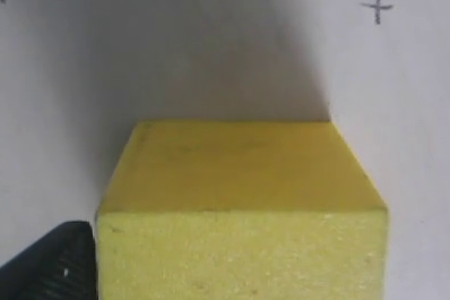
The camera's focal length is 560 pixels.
(1) Exercise: find the lateral displacement from the fingertips to the yellow cube at pixel (242, 290).
Solution: left by 0.8 cm
(2) Along the tool's up/down axis, how far is the yellow cube at pixel (242, 290) from the gripper's pointing line?
Solution: down by 0.4 cm
